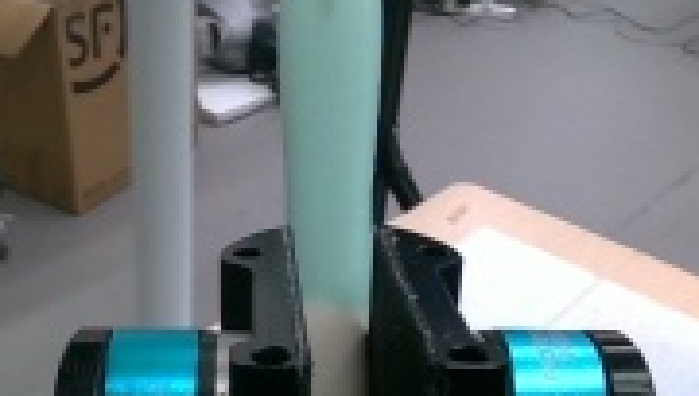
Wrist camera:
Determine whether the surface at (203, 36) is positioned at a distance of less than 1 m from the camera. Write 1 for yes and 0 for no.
0
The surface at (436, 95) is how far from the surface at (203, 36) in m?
0.86 m
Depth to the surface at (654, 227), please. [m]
2.36 m
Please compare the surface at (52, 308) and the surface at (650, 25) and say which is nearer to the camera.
the surface at (52, 308)
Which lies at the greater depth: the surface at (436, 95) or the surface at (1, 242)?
the surface at (436, 95)
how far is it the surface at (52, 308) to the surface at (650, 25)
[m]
3.16 m
